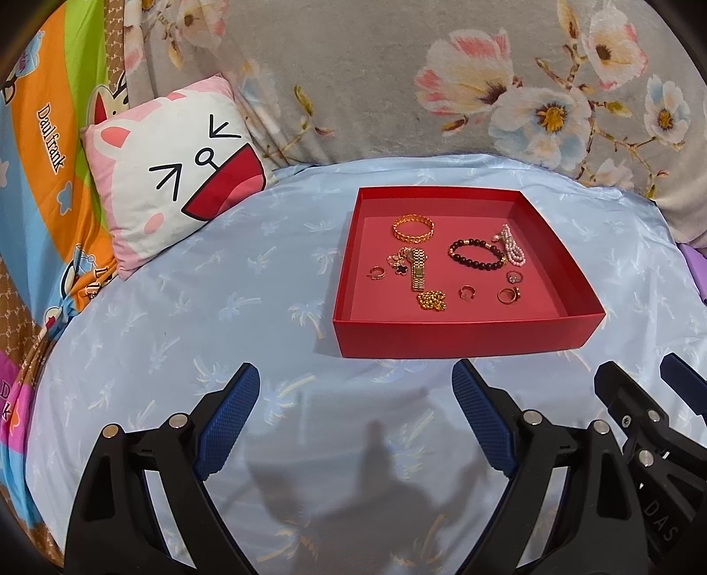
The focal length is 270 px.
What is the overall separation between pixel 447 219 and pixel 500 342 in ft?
0.740

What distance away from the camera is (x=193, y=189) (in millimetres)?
394

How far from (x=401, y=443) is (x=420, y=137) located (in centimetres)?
50.7

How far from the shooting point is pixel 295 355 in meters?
0.234

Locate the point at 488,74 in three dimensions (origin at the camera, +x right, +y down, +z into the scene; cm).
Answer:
(22.9, -36.2, 31.4)

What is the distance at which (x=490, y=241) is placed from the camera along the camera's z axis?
32.7 centimetres

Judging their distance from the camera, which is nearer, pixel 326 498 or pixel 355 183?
pixel 326 498

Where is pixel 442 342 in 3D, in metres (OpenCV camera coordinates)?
(0.068, 0.042, 0.200)

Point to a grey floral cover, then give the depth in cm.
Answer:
(376,79), 38.2 cm

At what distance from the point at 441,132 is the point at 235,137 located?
0.397 metres

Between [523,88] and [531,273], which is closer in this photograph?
[531,273]

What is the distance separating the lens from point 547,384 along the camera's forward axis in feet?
0.590

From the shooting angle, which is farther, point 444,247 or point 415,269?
point 444,247

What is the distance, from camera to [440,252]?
1.052 feet

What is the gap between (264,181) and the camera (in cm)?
49.7

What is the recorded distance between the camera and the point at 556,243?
0.247 meters

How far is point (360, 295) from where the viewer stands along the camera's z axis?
0.281 meters

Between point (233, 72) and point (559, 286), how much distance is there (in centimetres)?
70.9
